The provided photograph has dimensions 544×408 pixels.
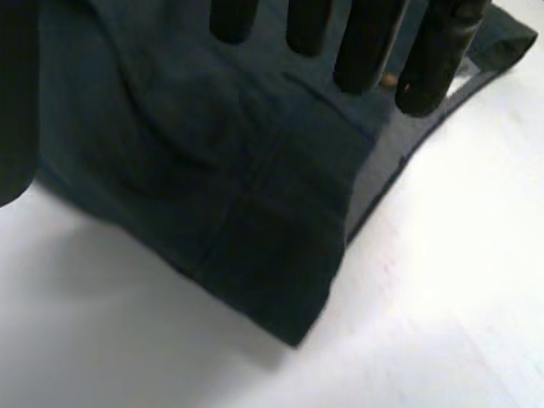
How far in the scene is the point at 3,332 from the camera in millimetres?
144

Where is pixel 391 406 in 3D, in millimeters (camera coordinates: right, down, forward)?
(42, 72, 188)

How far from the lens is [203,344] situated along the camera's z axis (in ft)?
0.55

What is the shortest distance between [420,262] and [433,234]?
2.2 centimetres

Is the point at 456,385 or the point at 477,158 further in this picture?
the point at 477,158

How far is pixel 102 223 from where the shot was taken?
0.17 metres

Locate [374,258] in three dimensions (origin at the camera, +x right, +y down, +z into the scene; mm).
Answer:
(44, 23, 224)

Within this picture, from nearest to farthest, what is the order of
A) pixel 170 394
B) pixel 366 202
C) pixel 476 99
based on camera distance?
1. pixel 170 394
2. pixel 366 202
3. pixel 476 99

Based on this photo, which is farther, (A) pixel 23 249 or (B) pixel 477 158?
(B) pixel 477 158

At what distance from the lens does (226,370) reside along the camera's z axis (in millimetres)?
167

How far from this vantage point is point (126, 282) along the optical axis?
16.7 centimetres

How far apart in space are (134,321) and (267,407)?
0.167 feet

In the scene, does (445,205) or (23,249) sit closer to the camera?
(23,249)

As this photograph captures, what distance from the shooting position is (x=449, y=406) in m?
0.20

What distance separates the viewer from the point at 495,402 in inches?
8.26

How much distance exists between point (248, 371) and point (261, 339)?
1.3 cm

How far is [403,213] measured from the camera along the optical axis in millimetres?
249

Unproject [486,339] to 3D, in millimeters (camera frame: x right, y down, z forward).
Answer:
(91, 57, 226)

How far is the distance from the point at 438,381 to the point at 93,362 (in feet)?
0.42

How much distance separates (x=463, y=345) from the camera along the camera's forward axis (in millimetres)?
218

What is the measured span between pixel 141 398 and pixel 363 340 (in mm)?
87

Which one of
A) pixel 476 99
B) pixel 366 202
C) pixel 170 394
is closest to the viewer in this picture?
pixel 170 394

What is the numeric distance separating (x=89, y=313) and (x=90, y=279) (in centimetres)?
1.2
